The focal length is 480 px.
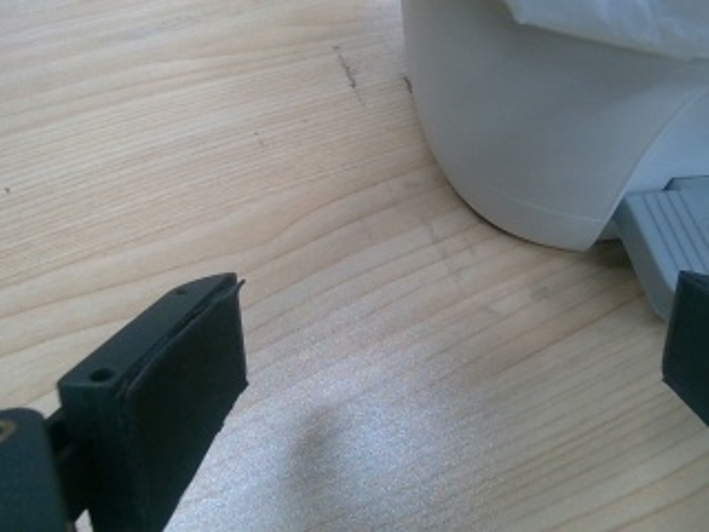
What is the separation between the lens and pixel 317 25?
8.37 inches

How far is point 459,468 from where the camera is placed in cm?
11.4

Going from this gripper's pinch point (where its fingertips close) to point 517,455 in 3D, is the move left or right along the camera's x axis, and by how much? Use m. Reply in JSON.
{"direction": "right", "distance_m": 0.019}

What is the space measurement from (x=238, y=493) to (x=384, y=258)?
0.074m

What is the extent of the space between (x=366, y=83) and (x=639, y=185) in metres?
0.113

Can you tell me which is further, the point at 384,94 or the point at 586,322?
the point at 384,94

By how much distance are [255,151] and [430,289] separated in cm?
8.3

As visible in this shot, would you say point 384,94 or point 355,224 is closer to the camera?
point 355,224

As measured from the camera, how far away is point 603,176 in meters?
0.108

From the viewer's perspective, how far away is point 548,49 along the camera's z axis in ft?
0.293

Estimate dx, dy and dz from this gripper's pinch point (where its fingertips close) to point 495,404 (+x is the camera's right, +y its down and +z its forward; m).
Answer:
(0.016, 0.028, 0.009)

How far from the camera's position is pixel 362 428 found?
4.80 inches

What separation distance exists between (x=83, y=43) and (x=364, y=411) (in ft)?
0.670

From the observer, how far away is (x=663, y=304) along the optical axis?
0.107 m

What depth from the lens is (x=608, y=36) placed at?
0.071m

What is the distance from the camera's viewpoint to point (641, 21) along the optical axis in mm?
67

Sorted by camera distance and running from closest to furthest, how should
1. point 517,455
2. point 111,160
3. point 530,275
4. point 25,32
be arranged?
point 517,455
point 530,275
point 111,160
point 25,32

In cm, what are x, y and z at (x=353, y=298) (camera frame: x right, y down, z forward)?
(0.0, 0.9, 14.2)

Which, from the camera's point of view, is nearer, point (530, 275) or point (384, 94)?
point (530, 275)

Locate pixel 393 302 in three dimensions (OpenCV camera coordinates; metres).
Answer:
(0.012, 0.011, 0.139)

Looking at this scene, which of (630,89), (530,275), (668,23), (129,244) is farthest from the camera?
(129,244)

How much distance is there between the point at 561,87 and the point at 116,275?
0.136 metres

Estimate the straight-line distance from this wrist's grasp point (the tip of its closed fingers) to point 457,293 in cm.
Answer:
2.8

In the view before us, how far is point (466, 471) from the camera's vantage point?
0.114 metres

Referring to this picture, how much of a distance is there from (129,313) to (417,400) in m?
0.088

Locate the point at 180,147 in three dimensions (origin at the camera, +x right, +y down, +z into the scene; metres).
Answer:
(-0.063, -0.043, 0.181)

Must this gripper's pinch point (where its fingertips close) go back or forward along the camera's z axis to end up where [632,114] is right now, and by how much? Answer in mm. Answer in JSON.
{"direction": "back", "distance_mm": 20}
